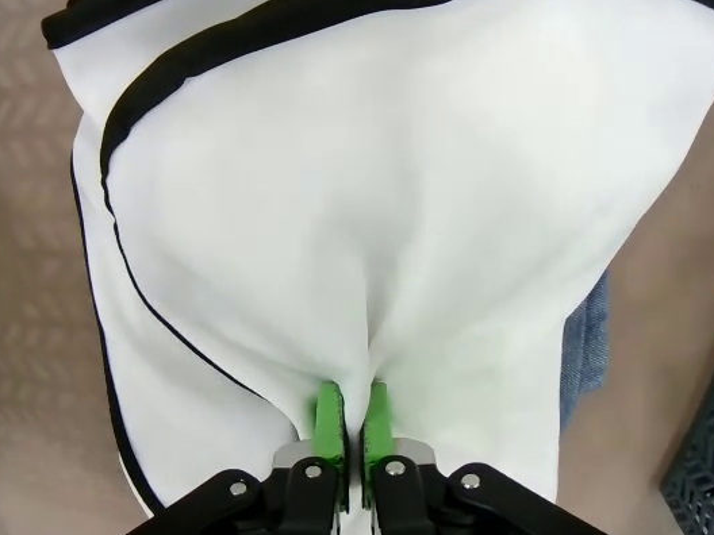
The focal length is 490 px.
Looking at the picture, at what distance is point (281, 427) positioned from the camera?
15.5 cm

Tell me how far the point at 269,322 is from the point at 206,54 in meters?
0.08

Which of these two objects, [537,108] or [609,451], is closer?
[537,108]

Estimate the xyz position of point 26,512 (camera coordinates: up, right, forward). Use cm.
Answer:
(-16.7, -22.0, 24.4)

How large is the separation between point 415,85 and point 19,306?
20.2 cm

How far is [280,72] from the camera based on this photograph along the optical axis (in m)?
0.13

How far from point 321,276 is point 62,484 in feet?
0.75

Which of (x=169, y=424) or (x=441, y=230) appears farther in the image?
(x=169, y=424)

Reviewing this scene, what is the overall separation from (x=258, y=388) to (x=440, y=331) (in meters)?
0.06

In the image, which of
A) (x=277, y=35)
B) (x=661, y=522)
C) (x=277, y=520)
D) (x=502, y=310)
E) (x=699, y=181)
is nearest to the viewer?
(x=277, y=520)

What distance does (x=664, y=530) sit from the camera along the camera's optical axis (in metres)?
0.30

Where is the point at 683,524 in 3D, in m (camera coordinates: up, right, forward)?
(-0.170, 0.216, 0.238)

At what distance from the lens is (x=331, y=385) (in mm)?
138

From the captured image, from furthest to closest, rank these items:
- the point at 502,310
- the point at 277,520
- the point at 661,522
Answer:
the point at 661,522
the point at 502,310
the point at 277,520

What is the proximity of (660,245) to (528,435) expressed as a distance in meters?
0.12

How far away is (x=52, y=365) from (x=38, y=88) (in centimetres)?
13.2

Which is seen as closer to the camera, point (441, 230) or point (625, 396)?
point (441, 230)

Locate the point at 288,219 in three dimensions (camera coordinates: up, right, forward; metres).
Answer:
(0.014, -0.019, 0.137)

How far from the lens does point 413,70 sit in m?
0.13

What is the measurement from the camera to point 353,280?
5.55 inches

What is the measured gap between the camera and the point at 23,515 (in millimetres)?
245

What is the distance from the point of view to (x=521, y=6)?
0.12 meters

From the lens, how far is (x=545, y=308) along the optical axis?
15.6 cm
